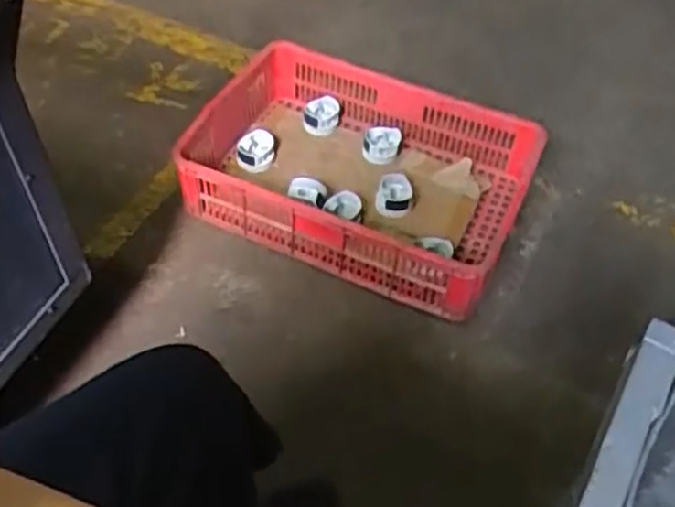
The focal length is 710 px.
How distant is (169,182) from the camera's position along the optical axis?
4.676 ft

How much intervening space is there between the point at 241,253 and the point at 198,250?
7.9cm

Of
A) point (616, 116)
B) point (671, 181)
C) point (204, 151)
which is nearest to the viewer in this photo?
point (204, 151)

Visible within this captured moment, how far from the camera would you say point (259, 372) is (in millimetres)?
1249

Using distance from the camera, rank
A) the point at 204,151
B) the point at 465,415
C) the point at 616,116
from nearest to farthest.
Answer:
the point at 465,415 → the point at 204,151 → the point at 616,116

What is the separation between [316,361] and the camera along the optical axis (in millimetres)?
1256

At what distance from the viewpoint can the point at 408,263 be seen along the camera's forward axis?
48.53 inches

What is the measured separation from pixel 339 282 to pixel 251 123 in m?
0.447

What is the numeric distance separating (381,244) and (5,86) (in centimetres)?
67.0

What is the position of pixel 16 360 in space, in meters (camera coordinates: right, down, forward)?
(-0.422, 0.140, 0.938)

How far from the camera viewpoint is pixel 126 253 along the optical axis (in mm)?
1293

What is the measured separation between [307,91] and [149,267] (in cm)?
54.5

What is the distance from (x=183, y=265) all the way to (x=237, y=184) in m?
0.176

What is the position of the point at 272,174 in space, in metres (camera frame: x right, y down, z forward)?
(-0.132, -0.159, 1.439)

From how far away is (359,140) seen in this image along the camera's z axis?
1552mm

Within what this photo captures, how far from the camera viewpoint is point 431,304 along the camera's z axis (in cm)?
126.7

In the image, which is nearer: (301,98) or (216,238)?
(216,238)

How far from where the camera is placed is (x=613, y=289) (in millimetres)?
1332

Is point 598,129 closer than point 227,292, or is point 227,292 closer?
point 227,292

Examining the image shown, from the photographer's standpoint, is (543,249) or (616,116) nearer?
(543,249)

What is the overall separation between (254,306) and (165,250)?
0.649 ft

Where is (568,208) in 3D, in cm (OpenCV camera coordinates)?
(47.7, -9.3, 147.5)

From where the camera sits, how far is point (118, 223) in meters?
1.291
